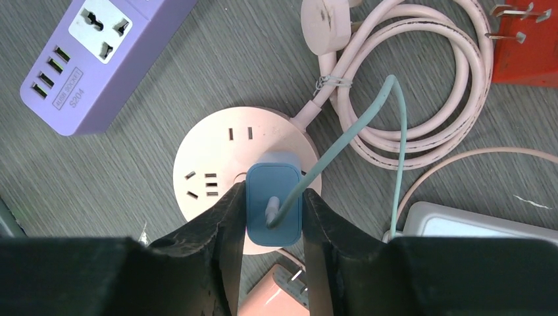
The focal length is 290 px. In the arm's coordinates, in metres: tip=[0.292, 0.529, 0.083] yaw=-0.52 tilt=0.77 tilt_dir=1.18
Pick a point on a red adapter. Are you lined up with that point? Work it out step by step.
Red adapter: pixel (526, 51)
Going straight down, the gripper lands at: (274, 191)
Gap right in the picture ~ 0.135 m
Gap up in the picture ~ 0.077 m
Picture right, in the arm's axes = (cos(yaw), sin(yaw)) = (cos(-0.52), sin(-0.52)) = (0.868, -0.497)
Picture up, in the arm's axes = (-sin(yaw), cos(yaw)) = (0.497, 0.868)
Move = gap right * picture right + gap up * picture up = 0.135 * (0.868, -0.497) + 0.077 * (0.497, 0.868) = (0.155, 0.000) m
Target = tip + move = (0.292, 0.529) + (0.155, 0.000) = (0.447, 0.529) m
Distance to move = sqrt(0.155**2 + 0.000**2) = 0.155 m
Lined up (within 0.02 m)? 0.155 >= 0.02, so no
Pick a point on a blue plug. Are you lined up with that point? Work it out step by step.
Blue plug: pixel (274, 176)
Going straight down, the gripper lands at: (274, 191)
Gap right in the picture ~ 0.001 m
Gap up in the picture ~ 0.010 m
Picture right, in the arm's axes = (cos(yaw), sin(yaw)) = (cos(-0.52), sin(-0.52)) = (0.868, -0.497)
Picture up, in the arm's axes = (-sin(yaw), cos(yaw)) = (0.497, 0.868)
Move = gap right * picture right + gap up * picture up = 0.001 * (0.868, -0.497) + 0.010 * (0.497, 0.868) = (0.006, 0.008) m
Target = tip + move = (0.292, 0.529) + (0.006, 0.008) = (0.298, 0.537) m
Distance to move = sqrt(0.006**2 + 0.008**2) = 0.010 m
Lined up (within 0.02 m)? 0.010 < 0.02, so yes
